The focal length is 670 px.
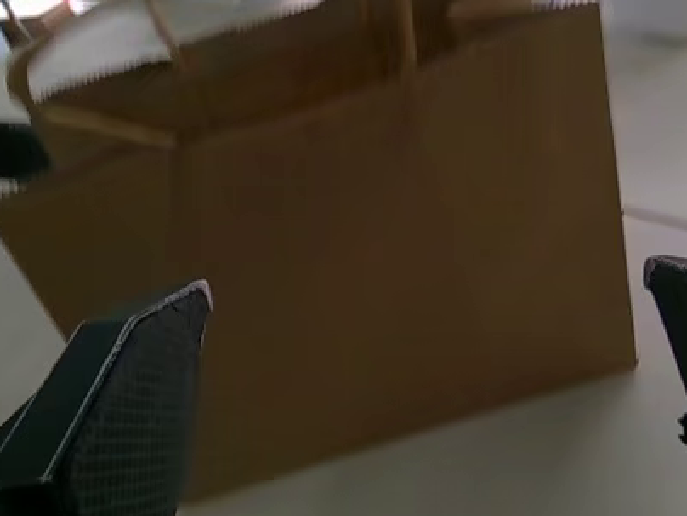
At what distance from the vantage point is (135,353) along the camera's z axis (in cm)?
7.9

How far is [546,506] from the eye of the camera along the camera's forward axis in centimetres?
23.1

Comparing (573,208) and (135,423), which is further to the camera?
(573,208)

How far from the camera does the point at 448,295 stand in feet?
0.767

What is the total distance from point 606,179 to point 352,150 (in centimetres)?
8.5

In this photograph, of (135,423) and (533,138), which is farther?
(533,138)

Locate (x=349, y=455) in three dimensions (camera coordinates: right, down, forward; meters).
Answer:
(0.003, 0.077, 0.266)

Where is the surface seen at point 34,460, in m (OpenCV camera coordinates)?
(-0.028, 0.018, 0.063)

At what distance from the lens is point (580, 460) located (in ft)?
0.782

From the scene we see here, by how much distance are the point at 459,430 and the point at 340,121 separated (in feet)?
0.427

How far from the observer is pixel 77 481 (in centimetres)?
6.4

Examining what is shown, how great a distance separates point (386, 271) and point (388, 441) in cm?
7.7

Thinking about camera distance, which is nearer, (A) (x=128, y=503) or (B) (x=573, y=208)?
(A) (x=128, y=503)

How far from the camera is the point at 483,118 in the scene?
202 mm

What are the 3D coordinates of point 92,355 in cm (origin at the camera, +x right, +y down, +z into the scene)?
(-2.8, 1.1, 7.6)

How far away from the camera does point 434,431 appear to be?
0.262 m

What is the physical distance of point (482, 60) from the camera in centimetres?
19.5

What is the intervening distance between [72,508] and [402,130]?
159 millimetres

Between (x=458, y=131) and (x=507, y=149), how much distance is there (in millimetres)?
17

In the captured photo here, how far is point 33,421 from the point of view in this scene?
68mm

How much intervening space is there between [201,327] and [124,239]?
0.124 m
